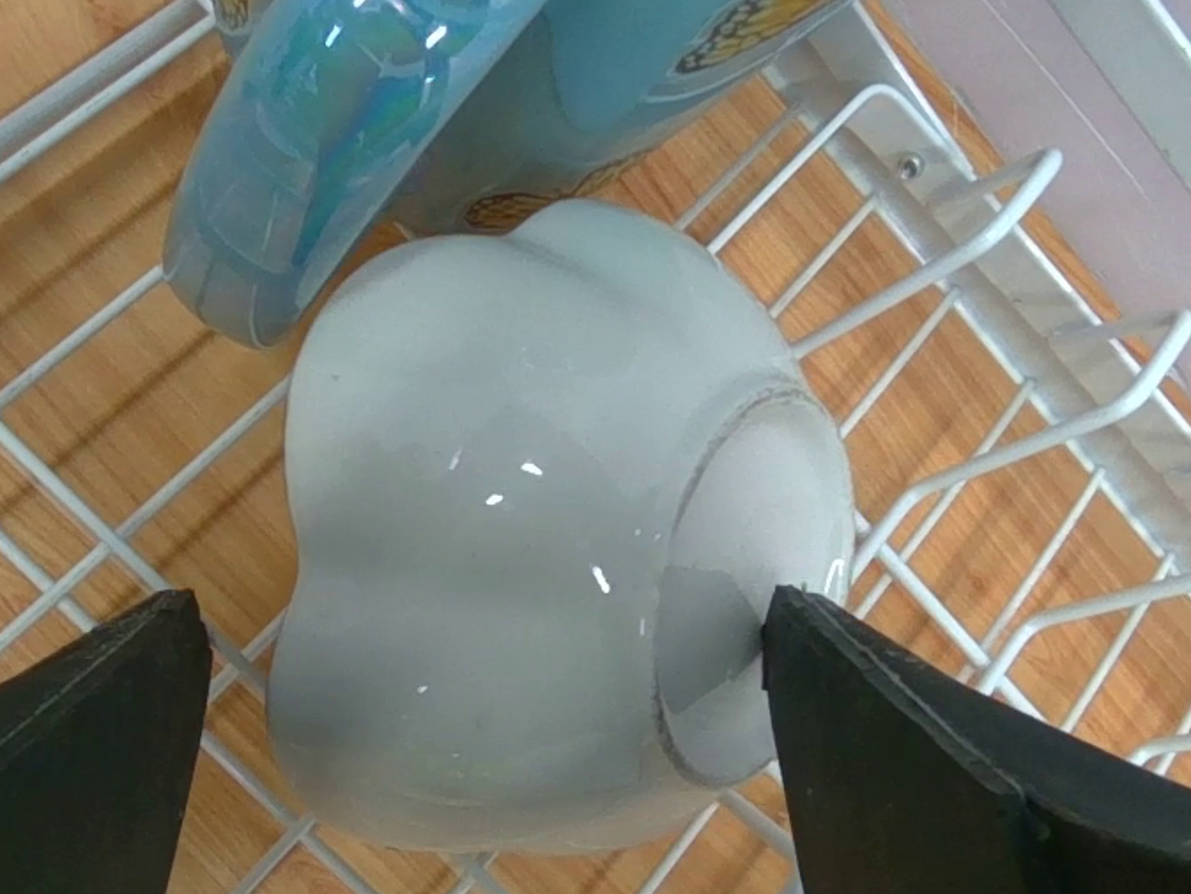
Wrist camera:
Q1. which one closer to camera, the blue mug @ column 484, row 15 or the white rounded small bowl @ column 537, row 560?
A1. The blue mug.

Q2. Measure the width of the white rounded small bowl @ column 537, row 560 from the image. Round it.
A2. 7 cm.

